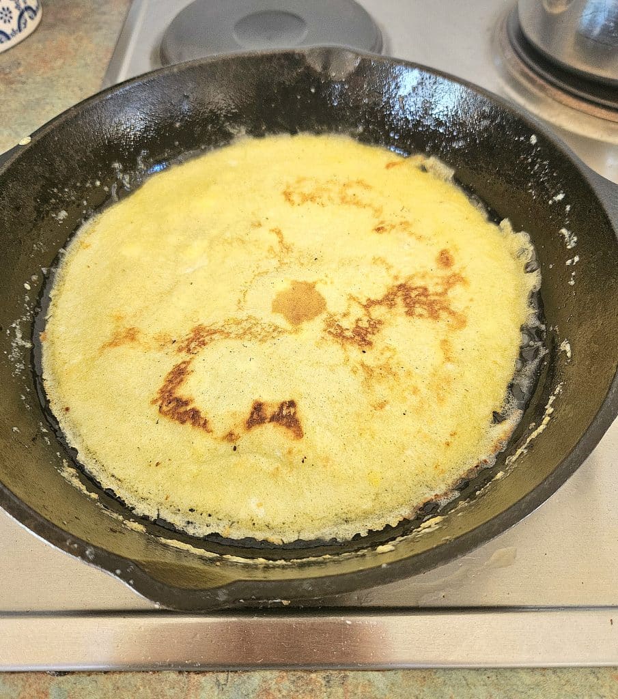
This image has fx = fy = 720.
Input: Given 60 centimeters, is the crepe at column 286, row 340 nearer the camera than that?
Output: yes
